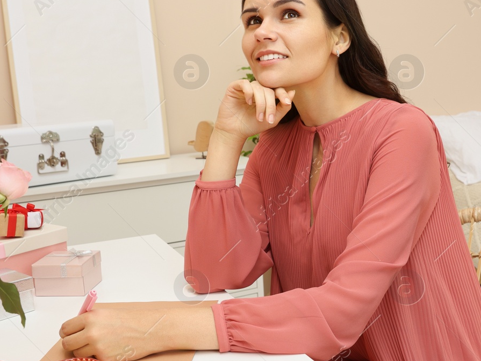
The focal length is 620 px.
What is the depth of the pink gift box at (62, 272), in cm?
119.2
